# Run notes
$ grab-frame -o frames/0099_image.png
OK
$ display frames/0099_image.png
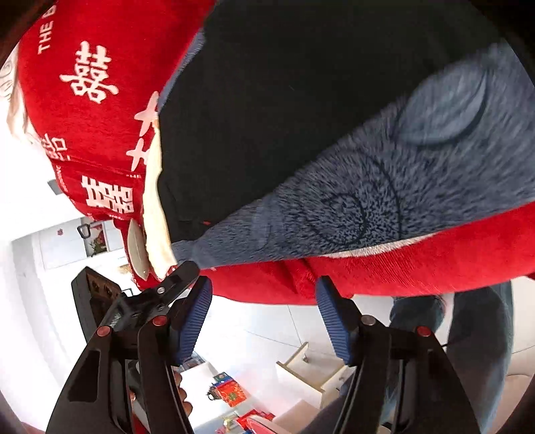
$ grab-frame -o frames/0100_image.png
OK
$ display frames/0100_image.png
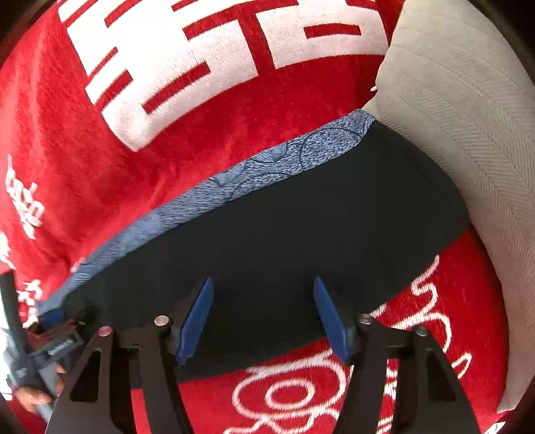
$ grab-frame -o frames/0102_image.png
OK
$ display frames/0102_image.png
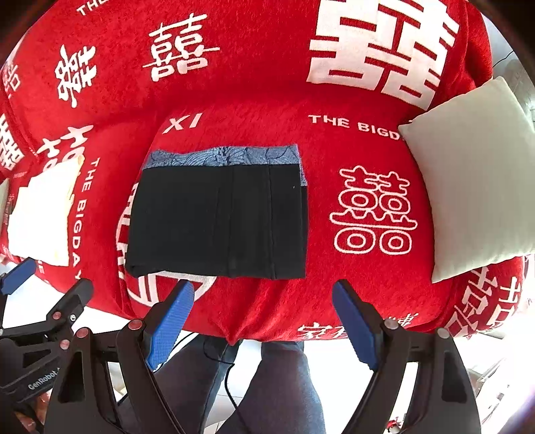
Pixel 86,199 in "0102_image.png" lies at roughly 15.0 inches from the camera.
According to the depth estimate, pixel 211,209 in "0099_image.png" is 7.4 inches from the camera.
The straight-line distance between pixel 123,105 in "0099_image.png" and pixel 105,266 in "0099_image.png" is 137.6 inches.
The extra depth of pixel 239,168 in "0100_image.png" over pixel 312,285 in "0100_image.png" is 1.8 inches.
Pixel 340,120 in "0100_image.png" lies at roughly 6.6 inches from the camera.
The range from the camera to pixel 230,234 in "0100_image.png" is 6.6 inches.
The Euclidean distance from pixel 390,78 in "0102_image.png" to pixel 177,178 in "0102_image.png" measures 19.3 inches.
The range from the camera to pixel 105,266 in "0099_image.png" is 108.6 inches.
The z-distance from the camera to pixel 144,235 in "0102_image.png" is 11.1 inches.
